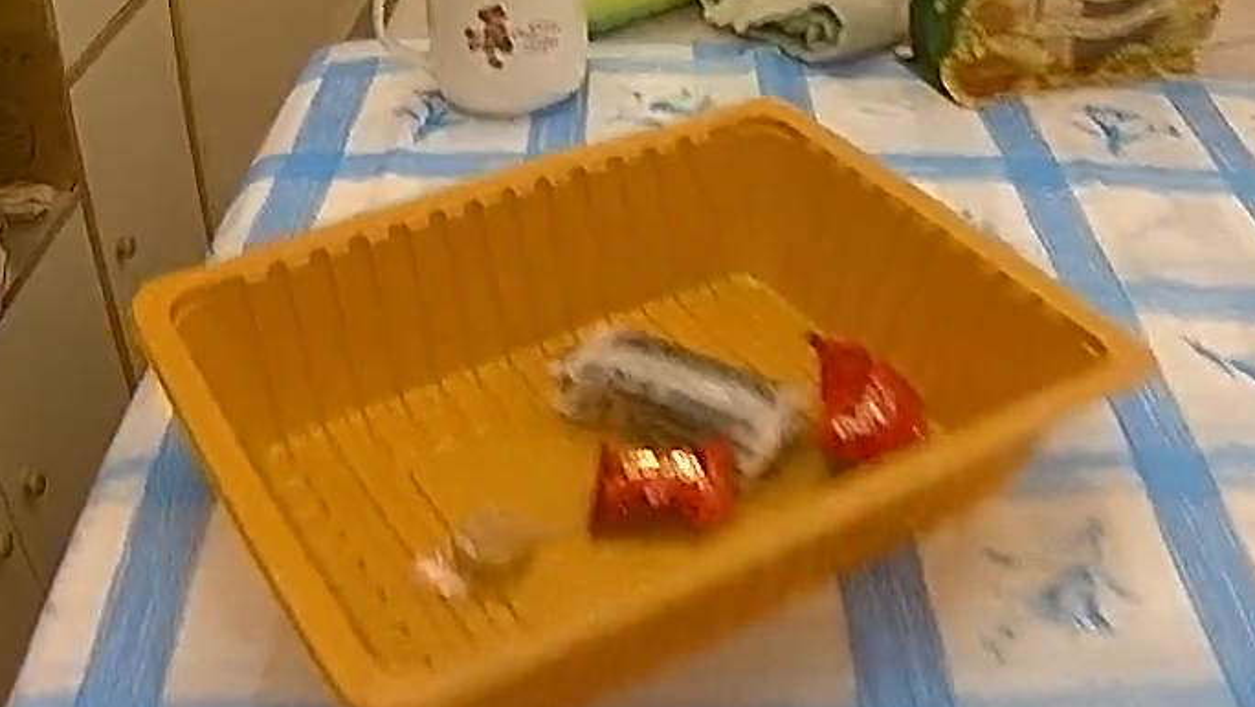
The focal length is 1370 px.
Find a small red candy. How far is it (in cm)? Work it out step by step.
Position in the image: (646, 487)
Edges: (594, 489), (738, 484)
Apparent span = sqrt((738 - 594)**2 + (489 - 484)**2) = 144 px
Actual span ~ 4.7 cm
Distance from the camera = focal length * actual span / apparent span = 1370 * 4.7 / 144 = 44.7 cm
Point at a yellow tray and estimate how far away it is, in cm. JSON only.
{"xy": [362, 379], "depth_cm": 47.3}
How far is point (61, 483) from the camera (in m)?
1.148
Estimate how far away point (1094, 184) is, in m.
0.660
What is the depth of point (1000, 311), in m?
0.472
